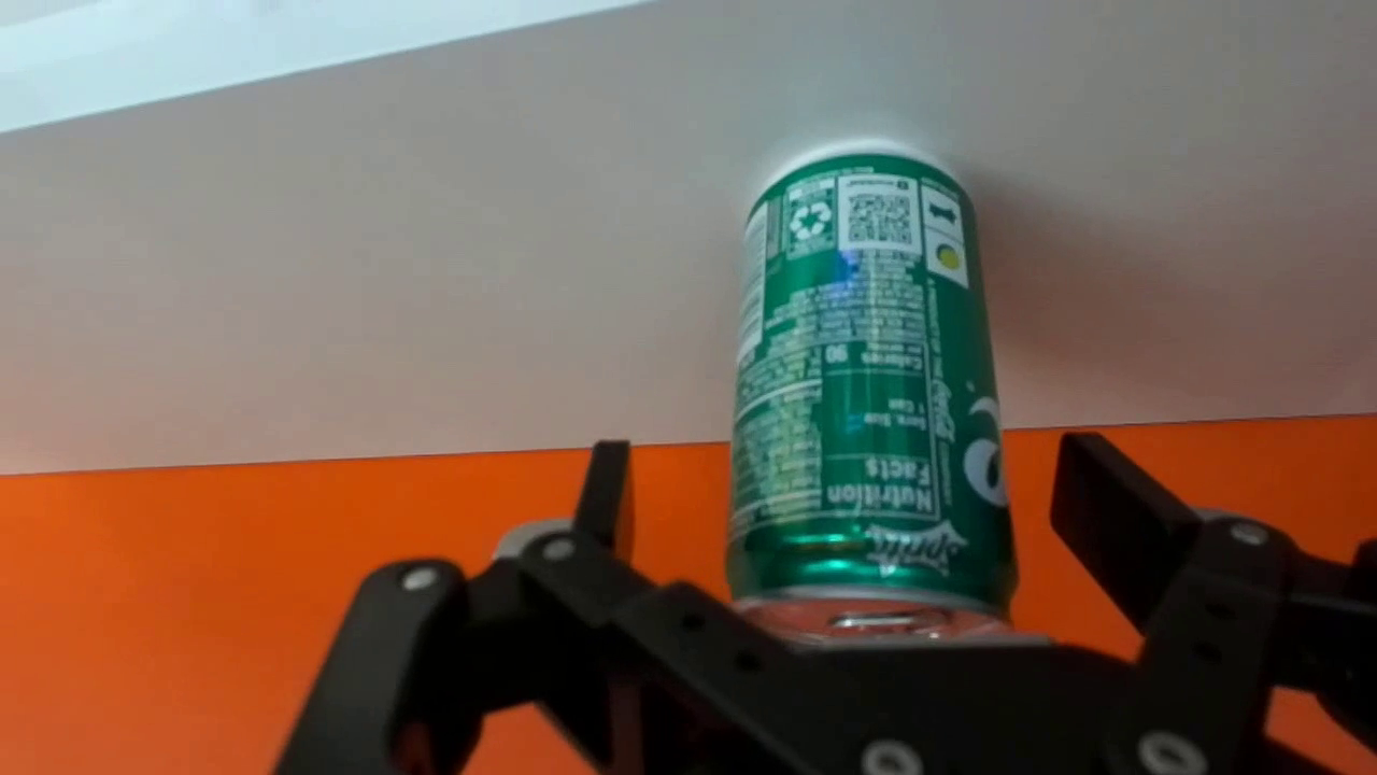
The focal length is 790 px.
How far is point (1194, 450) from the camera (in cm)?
28.5
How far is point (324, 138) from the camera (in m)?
0.195
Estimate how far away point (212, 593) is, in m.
0.367
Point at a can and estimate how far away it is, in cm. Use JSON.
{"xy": [861, 377], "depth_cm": 15.4}
